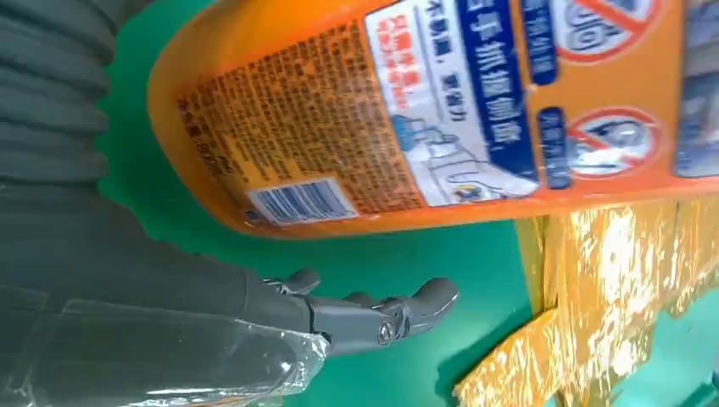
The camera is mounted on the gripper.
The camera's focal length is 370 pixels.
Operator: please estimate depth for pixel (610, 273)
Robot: 341 mm
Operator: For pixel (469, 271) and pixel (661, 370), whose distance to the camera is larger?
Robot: Pixel (661, 370)
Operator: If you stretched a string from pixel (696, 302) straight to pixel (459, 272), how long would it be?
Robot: 405 mm
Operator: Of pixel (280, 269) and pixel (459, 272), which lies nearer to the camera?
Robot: Pixel (280, 269)
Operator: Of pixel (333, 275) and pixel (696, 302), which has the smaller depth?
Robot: Pixel (333, 275)
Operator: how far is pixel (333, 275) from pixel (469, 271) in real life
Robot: 110 mm
